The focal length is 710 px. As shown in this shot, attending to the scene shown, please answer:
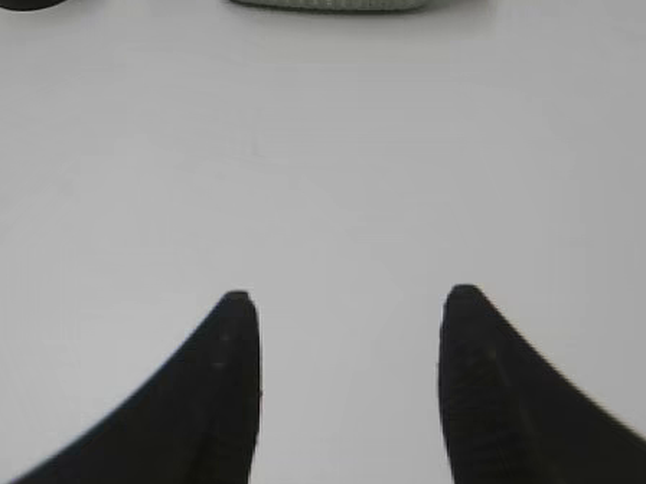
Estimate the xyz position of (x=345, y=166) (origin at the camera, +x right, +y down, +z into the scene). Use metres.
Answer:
(0.013, -0.046, 0.423)

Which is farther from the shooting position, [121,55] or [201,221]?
[121,55]

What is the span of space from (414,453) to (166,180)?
0.210 meters

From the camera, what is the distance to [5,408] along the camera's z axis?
34.8 centimetres

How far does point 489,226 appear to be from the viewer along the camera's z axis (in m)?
0.393

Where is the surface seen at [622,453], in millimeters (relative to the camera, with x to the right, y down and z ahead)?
(31, 22, 73)

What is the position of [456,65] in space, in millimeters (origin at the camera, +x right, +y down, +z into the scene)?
(90, -120, 469)

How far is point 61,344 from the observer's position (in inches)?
14.36

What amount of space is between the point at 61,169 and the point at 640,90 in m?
0.367

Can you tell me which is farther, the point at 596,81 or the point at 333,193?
the point at 596,81

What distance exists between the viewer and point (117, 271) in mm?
387

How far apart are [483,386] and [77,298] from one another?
0.323 m

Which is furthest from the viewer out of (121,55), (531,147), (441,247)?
(121,55)

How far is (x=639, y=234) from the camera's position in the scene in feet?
1.269

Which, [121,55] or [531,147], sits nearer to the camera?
[531,147]

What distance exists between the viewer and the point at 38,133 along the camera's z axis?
44.7 centimetres

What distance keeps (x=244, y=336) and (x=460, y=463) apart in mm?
38

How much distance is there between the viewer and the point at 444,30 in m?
0.490

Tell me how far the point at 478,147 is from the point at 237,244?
0.516 ft

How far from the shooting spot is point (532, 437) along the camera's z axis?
0.077 m

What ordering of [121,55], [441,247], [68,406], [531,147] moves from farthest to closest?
[121,55]
[531,147]
[441,247]
[68,406]

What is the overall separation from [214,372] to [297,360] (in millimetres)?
265

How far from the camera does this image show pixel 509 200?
403 mm
